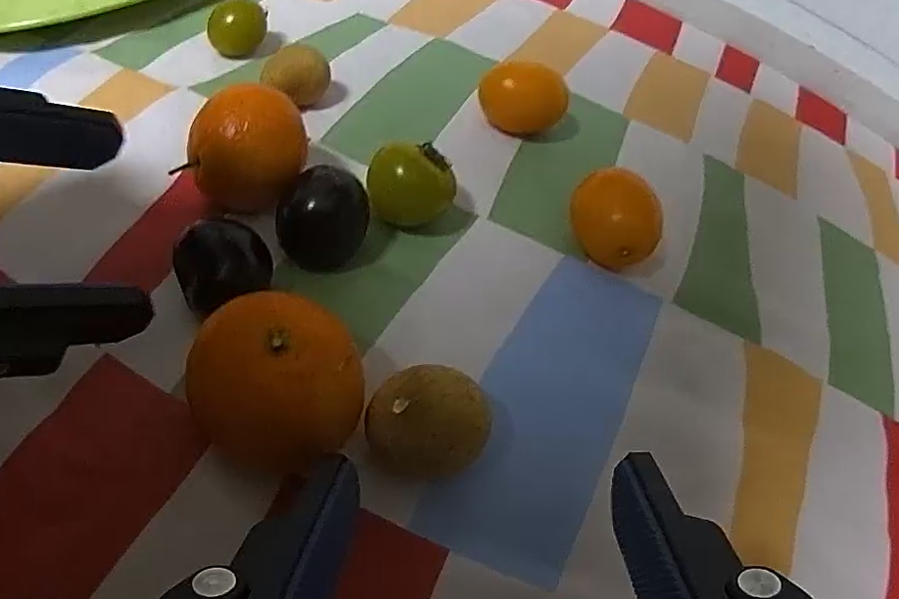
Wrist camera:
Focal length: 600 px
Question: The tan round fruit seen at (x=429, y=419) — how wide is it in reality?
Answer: About 0.03 m.

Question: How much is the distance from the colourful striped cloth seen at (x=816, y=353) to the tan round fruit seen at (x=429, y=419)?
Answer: About 0.16 m.

